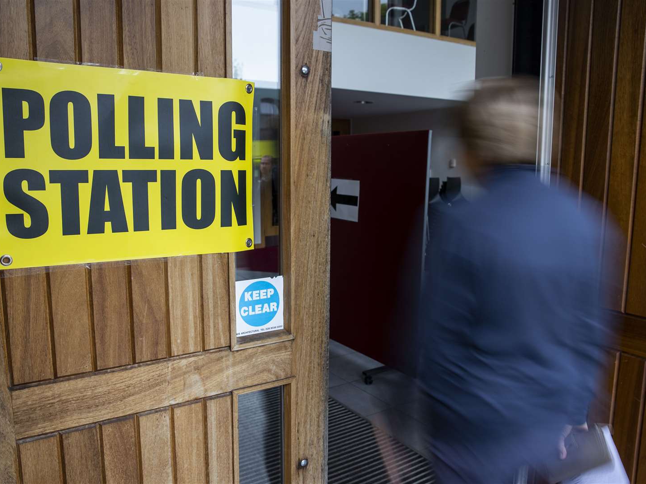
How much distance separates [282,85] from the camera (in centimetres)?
133

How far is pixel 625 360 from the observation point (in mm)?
1889

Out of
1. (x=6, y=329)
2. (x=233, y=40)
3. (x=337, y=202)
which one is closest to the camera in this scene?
(x=6, y=329)

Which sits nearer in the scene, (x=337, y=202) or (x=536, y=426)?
(x=536, y=426)

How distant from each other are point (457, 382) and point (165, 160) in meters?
0.87

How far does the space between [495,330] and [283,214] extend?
607mm

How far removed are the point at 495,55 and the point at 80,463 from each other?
2.19m

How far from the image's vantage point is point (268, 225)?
135cm

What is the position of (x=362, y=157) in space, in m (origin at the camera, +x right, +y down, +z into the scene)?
(0.31, -0.65, 3.90)

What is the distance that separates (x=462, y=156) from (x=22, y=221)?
1071 millimetres

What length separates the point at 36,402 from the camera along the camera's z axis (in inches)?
43.0

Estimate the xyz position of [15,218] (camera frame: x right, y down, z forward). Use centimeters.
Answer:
(-65, -5, 104)

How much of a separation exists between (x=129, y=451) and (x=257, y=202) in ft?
2.30

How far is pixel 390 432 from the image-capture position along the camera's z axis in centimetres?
306

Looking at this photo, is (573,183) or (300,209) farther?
(573,183)

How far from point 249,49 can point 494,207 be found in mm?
726

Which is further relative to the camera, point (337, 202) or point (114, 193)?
point (337, 202)

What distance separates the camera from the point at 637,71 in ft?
5.83

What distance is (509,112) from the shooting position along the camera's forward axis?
47.8 inches

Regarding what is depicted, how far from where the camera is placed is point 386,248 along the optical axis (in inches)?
149

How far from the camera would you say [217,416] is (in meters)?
1.31

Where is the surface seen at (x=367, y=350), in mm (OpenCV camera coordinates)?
(350, 857, 3948)

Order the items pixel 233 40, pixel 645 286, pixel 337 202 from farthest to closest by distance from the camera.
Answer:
pixel 337 202 > pixel 645 286 > pixel 233 40
